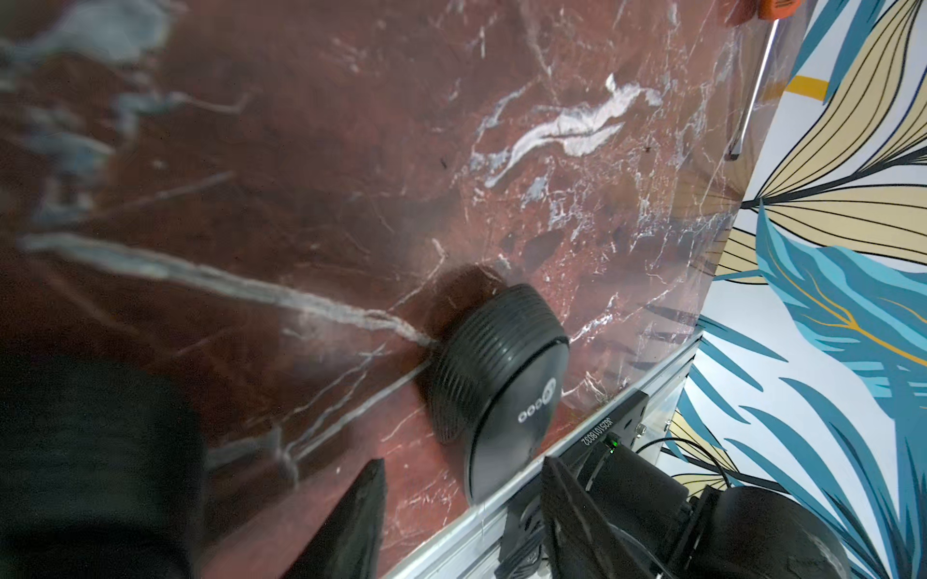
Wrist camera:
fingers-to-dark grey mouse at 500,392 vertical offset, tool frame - 16 mm up
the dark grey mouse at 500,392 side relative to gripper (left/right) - Right
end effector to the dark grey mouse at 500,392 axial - 13 mm
